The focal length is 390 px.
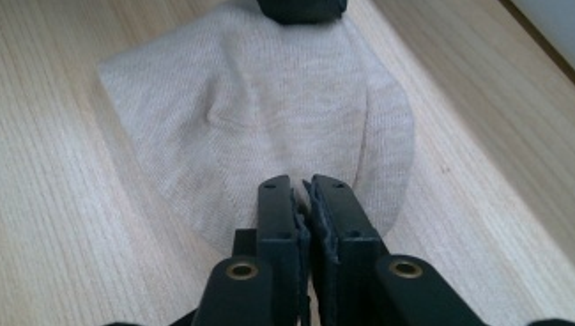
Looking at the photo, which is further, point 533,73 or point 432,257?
point 533,73

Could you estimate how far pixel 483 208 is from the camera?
12.8 cm

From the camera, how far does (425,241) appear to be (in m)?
0.123

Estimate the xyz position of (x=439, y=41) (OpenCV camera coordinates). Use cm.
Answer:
(5.8, -4.6, 15.1)

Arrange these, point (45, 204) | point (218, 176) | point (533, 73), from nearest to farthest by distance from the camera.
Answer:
point (218, 176)
point (45, 204)
point (533, 73)

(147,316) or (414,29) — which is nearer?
(147,316)

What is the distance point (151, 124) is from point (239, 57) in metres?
0.031

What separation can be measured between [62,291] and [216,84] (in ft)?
0.259

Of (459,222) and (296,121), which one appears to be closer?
(296,121)

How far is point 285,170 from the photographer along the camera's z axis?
10.2 cm

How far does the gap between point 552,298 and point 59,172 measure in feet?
0.534

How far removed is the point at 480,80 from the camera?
5.72 inches

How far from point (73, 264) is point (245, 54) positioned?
84 mm

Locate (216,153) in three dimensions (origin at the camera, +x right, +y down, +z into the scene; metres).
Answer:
(-0.019, -0.003, 0.103)

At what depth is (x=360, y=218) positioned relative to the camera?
0.233ft

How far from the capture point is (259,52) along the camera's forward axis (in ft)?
0.351

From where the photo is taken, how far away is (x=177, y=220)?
0.401 ft

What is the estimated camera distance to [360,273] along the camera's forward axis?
0.065 meters

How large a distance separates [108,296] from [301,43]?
94mm

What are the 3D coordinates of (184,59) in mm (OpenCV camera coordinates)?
(-29, -29, 109)

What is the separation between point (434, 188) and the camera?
0.130 metres

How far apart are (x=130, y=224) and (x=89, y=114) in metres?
0.044

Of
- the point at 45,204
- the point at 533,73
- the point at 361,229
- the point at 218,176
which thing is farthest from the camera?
the point at 533,73
